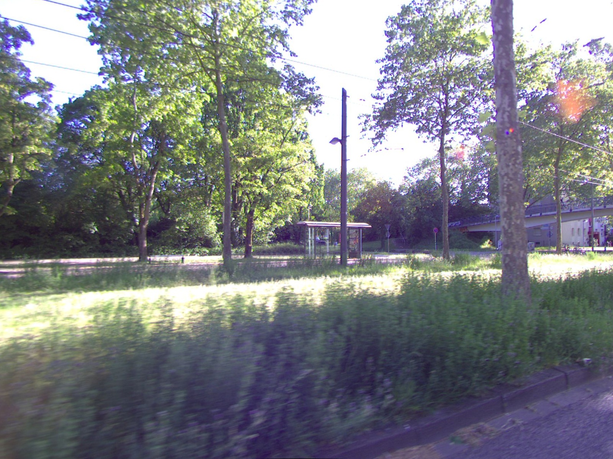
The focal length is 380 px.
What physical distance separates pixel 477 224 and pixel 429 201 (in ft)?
25.4

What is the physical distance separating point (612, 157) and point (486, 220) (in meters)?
23.3

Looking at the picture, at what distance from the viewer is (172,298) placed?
7864mm

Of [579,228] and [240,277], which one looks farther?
[579,228]

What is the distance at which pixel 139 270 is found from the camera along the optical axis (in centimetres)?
1222

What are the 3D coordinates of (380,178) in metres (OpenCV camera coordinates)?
(9.83, -6.54, 50.40)

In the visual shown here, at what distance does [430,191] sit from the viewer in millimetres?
58978

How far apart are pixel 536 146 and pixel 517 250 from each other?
23.6 m

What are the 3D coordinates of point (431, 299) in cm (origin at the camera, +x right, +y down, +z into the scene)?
(130, 70, 394)

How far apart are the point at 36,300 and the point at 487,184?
194 ft

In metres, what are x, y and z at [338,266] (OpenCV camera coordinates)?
(1.32, 1.45, 15.41)

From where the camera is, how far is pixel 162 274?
11.2m

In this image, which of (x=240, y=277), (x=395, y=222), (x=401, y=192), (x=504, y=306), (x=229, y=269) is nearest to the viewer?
(x=504, y=306)

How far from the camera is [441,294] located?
14.7 ft

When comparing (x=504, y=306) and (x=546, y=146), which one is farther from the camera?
(x=546, y=146)

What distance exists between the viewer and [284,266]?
14035 mm

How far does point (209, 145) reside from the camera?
23.0m

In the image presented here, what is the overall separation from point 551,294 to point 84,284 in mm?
10670

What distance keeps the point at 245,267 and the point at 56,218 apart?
20530mm

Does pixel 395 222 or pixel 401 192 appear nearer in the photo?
pixel 401 192

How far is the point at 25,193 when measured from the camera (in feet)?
84.1

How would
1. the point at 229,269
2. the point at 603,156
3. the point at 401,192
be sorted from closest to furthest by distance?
1. the point at 229,269
2. the point at 603,156
3. the point at 401,192

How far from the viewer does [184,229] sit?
30266 mm
